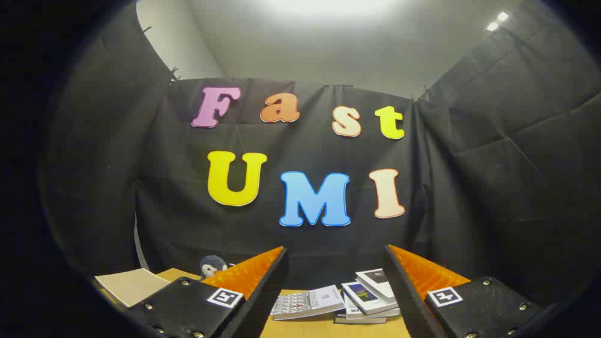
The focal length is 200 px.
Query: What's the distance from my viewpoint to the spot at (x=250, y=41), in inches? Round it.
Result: Estimated at 78 in.
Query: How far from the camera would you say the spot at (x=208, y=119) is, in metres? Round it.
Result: Approximately 1.12 m.
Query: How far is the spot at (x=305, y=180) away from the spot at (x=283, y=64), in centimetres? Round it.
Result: ~211 cm
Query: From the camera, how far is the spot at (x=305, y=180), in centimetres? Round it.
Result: 103 cm.
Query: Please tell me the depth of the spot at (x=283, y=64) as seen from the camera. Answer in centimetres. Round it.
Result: Its depth is about 230 cm.
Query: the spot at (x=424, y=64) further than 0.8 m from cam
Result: yes
